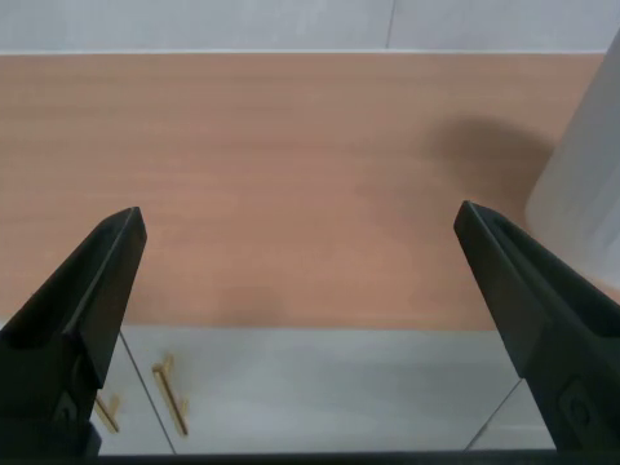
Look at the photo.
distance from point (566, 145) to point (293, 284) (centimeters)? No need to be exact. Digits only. 27
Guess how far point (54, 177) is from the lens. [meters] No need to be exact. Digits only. 0.49
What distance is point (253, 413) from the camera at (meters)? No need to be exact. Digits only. 0.52
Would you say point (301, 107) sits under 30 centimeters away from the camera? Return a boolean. False
